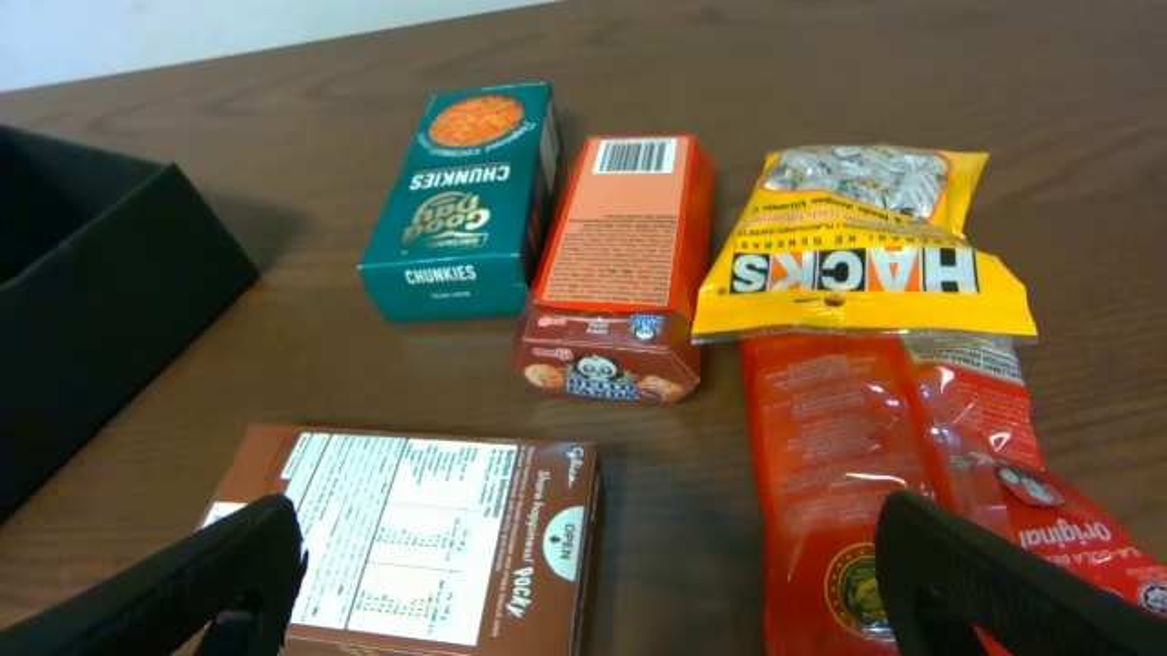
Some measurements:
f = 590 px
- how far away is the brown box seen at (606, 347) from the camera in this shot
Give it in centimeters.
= 23.2
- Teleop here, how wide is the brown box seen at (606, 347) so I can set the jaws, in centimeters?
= 7.0
